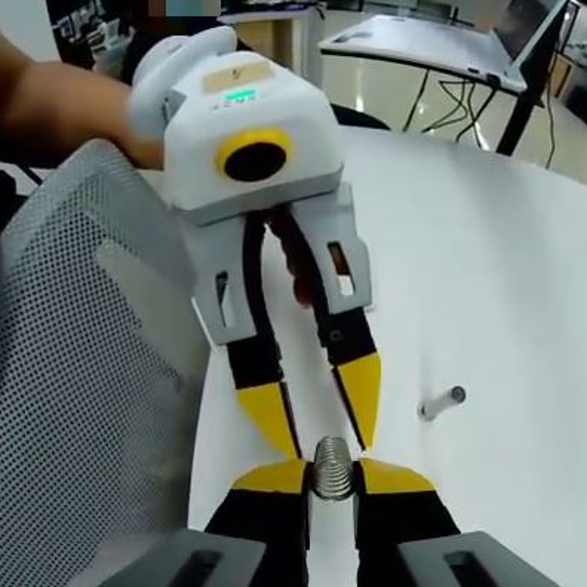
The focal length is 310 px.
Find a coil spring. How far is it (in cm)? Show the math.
Pixel: (331, 460)
Opposite edges: (314, 468), (352, 468)
Apparent span = 352 - 314 = 38 px
Real span ≈ 1.4 cm
Distance from the camera = focal length × real span / apparent span = 310 × 1.4 / 38 = 11.4 cm
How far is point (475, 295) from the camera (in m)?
0.28
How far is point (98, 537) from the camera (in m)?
0.15
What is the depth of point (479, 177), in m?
0.36
